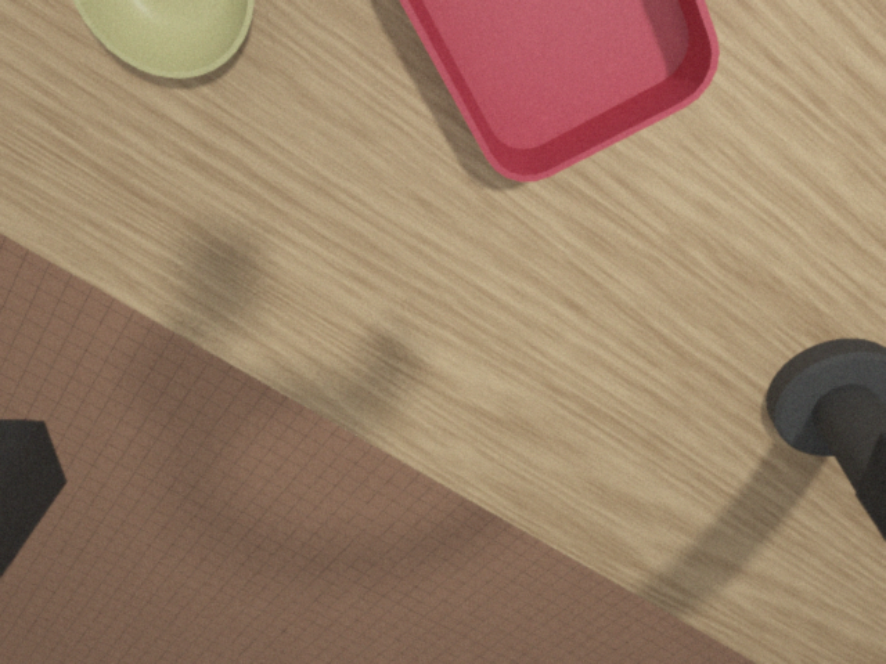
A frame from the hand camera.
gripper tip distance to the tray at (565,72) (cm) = 35
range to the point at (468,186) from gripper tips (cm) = 36
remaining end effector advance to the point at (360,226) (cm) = 35
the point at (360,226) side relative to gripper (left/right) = left
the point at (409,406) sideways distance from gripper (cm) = left: 4
